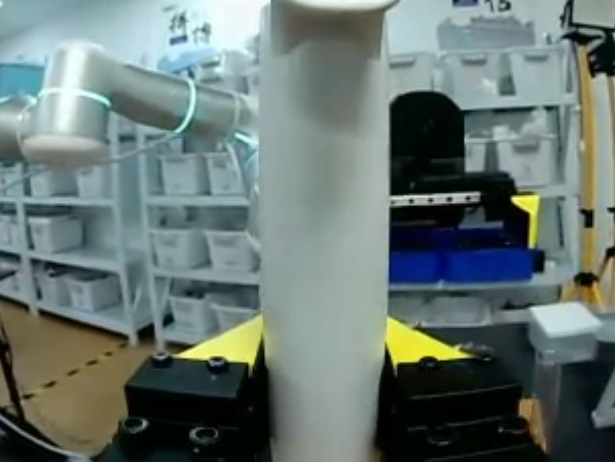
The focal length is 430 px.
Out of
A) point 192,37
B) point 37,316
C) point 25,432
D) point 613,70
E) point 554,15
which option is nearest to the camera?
point 25,432

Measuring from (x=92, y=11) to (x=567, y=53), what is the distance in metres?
3.572

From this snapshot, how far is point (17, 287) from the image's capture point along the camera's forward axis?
3175 millimetres

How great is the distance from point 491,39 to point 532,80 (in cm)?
62.4

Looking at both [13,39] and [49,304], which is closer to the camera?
[49,304]

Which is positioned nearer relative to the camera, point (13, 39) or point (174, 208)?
point (174, 208)

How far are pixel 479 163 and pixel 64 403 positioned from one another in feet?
7.549

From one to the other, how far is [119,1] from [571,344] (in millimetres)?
3682

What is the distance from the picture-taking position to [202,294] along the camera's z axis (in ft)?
8.901

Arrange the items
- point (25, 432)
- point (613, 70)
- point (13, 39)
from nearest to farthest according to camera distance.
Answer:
point (25, 432)
point (613, 70)
point (13, 39)

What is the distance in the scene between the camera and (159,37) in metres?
2.829

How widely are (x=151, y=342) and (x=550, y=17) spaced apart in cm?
322.0

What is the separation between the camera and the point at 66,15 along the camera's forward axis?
3139 mm

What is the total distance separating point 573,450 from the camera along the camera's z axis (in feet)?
1.285

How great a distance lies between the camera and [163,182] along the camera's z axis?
269.7cm

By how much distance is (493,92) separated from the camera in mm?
1780

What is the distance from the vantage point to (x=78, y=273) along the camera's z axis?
300.8 centimetres

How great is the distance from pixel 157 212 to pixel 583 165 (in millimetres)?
2606

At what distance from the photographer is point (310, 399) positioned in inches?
3.21

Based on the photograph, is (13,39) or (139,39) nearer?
(139,39)

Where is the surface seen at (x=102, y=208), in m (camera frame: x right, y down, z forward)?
(-1.630, -0.132, 3.156)

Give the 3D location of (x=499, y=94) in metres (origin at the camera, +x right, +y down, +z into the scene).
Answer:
(0.893, -0.611, 1.774)

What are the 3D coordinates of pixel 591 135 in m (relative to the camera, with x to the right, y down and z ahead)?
(1.223, -0.370, 1.525)
